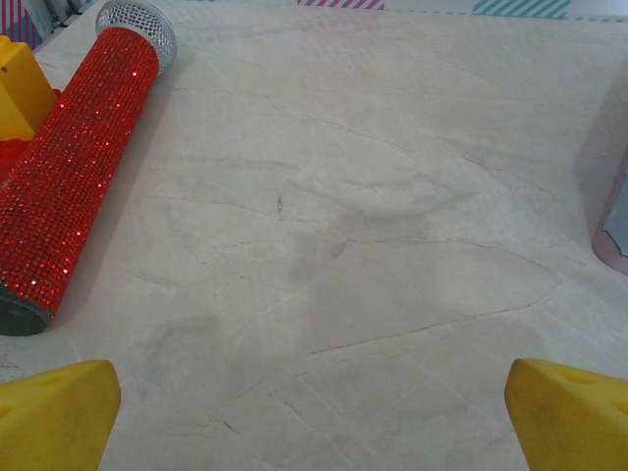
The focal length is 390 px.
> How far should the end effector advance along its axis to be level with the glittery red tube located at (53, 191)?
Close to 8.9 centimeters.
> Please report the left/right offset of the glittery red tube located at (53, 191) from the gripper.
Around 11.1 centimeters left.
